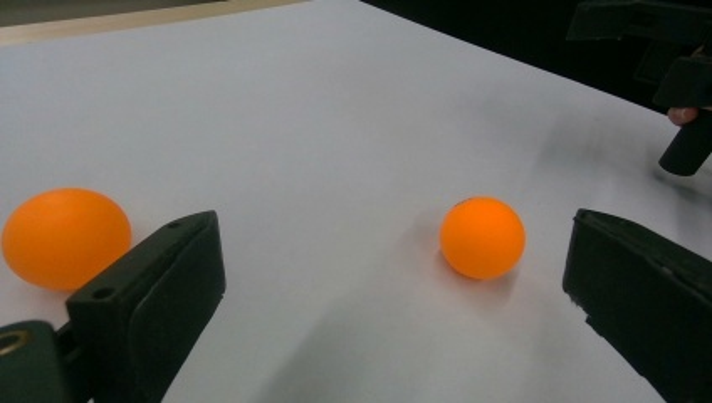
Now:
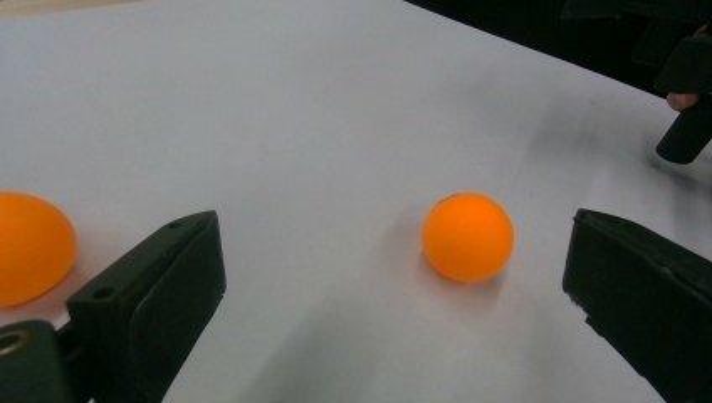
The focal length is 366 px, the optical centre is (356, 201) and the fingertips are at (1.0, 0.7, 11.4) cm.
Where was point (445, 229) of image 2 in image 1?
[461, 230]
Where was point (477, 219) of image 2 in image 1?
[492, 219]
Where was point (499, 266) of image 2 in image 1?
[512, 264]
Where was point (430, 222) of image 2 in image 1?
[447, 224]
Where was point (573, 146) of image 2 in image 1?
[580, 159]
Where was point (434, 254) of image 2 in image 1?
[450, 253]
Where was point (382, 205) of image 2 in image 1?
[400, 209]
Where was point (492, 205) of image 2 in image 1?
[506, 209]
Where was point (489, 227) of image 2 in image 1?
[502, 229]
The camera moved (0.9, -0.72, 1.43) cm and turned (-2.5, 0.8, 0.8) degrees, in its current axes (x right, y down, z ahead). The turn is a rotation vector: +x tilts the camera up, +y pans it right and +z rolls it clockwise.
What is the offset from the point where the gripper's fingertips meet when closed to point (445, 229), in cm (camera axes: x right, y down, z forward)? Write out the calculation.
Same point in image 1: (461, 230)
Lens distortion: small
Corrected for the turn = (461, 230) rotated by (2.5, -0.8, -0.8) degrees = (456, 212)
Disparity in y = 212 - 229 = -17 px
Pixels from centre = 212 - 201 = 11 px
Depth = (focal length * move down - pixels from centre * move ahead) / disparity = (366 * (-0.72) - 11 * 1.43) / (-17) = (-263.52 - 15.73) / (-17) = -279.25 / (-17) = 16.4 cm
Right of the camera = (x - centre x) * depth / focal length = (445 - 356) * 16.4 / 366 = 4.0 cm
Down from the camera = (y - centre y) * depth / focal length = (229 - 201) * 16.4 / 366 = 1.3 cm
Offset = (right, down, depth) - fingertips = (4.0, 1.3, 16.4) - (1.0, 0.7, 11.4) = (3.0, 0.6, 5.0) cm
Between the fingers? no
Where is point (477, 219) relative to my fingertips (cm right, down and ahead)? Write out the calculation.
Same point in image 1: (492, 219)
Lens distortion: small
Corrected for the turn = (492, 219) rotated by (2.5, -0.8, -0.8) degrees = (486, 201)
Disparity in y = 201 - 219 = -18 px
Pixels from centre = 201 - 201 = 0 px
Depth = (focal length * move down - pixels from centre * move ahead) / disparity = (366 * (-0.72) - 0 * 1.43) / (-18) = (-263.52 - 0) / (-18) = -263.52 / (-18) = 14.6 cm
Right of the camera = (x - centre x) * depth / focal length = (477 - 356) * 14.6 / 366 = 4.8 cm
Down from the camera = (y - centre y) * depth / focal length = (219 - 201) * 14.6 / 366 = 0.7 cm
Offset = (right, down, depth) - fingertips = (4.8, 0.7, 14.6) - (1.0, 0.7, 11.4) = (3.8, 0.0, 3.2) cm
Between the fingers? no
